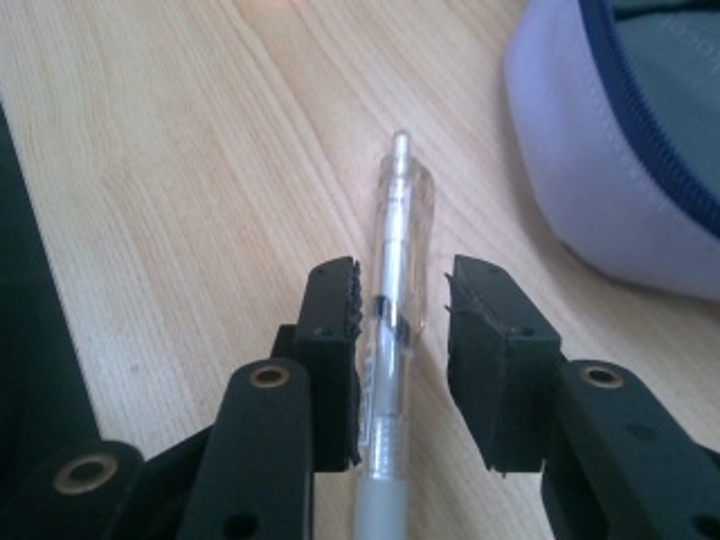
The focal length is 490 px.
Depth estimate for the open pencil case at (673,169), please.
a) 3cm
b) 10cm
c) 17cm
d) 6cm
b
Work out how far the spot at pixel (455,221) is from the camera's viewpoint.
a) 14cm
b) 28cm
a
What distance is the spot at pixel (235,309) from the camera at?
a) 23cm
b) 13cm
b
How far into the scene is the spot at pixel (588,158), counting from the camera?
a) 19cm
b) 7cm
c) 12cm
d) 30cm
c
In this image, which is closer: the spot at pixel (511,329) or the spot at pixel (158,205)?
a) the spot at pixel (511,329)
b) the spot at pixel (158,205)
a
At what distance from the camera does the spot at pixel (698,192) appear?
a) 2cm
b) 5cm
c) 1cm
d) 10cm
d
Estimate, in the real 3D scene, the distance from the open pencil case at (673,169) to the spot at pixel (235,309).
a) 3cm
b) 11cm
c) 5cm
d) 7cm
b
